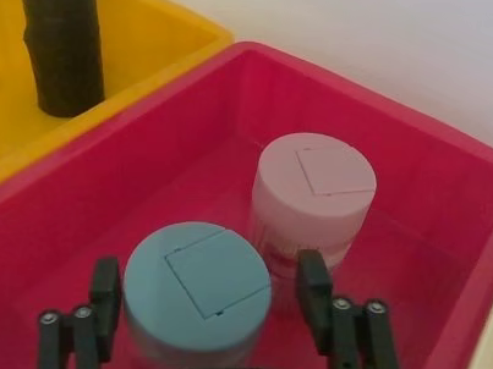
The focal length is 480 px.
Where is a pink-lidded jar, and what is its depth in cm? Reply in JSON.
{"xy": [311, 189], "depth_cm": 19.0}
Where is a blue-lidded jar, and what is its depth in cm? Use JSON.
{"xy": [197, 290], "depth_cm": 15.3}
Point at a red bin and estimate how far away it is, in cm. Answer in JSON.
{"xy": [455, 236], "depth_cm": 25.1}
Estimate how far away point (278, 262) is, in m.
0.208
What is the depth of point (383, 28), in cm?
30.0
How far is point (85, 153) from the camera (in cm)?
22.2
